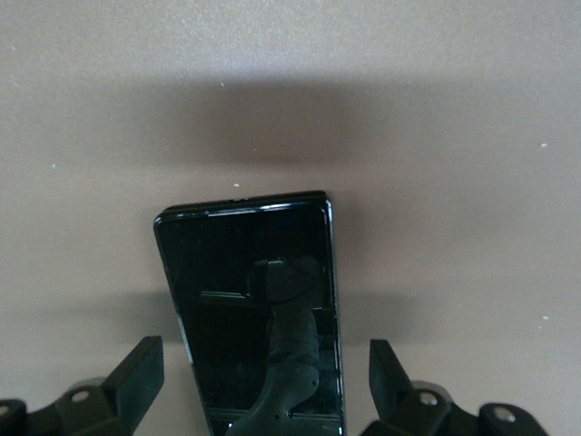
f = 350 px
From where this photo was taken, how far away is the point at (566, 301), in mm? About 164 millimeters.
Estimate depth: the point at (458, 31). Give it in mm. About 121 millimeters.
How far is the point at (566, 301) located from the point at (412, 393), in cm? About 10.9 centimeters.
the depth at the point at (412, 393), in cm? About 10.8 centimeters.
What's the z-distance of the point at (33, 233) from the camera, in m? About 0.149 meters.
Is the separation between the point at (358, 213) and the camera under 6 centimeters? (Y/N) N.
